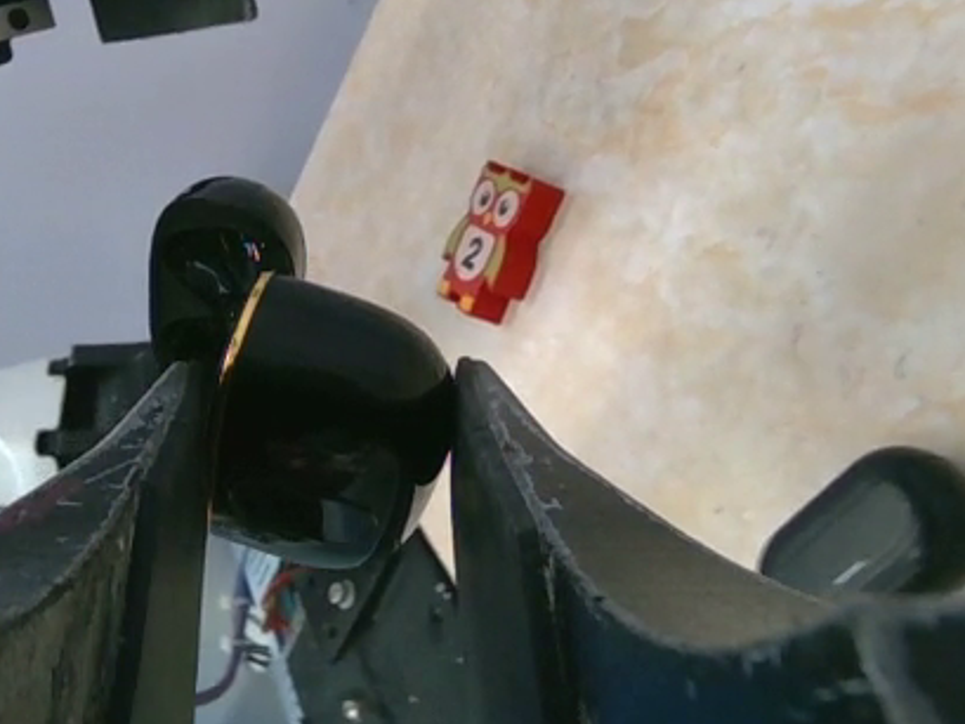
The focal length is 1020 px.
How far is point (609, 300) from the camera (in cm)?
41.2
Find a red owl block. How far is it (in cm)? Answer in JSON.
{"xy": [515, 203], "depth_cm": 46.3}
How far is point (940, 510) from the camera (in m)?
0.248
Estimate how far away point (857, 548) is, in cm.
25.9
